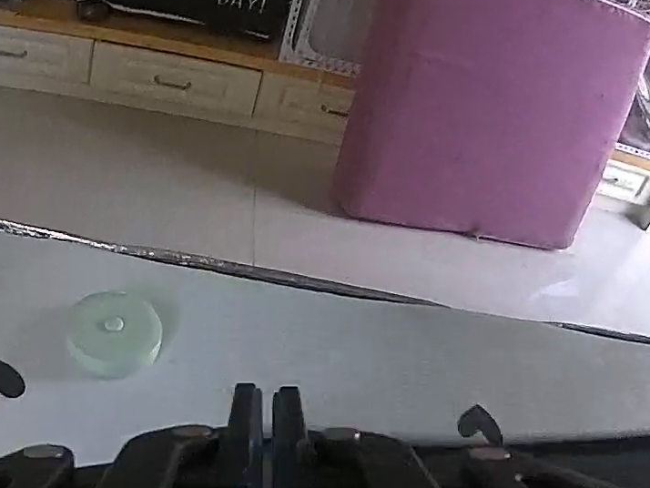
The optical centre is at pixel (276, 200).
Report x, y, z in centimeters for the small pale green round lid, relative to the camera, with axes x right, y down, z forward.
(-7.8, 4.6, 33.8)
